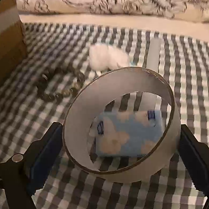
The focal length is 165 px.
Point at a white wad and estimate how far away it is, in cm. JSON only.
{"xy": [106, 58], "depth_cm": 25.1}
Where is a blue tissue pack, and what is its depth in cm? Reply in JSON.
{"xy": [130, 134], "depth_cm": 17.0}
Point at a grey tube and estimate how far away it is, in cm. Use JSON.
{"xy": [153, 52], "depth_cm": 29.5}
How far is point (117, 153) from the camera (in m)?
0.161
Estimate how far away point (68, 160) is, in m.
0.167
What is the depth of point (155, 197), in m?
0.138
